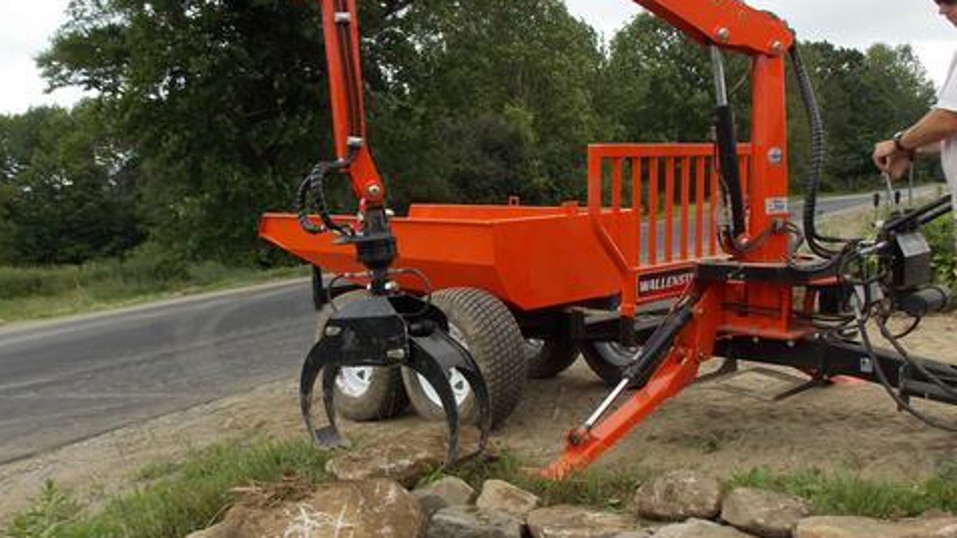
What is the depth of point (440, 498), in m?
3.620
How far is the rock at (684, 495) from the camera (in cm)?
311.1
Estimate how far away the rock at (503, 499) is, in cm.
352.7
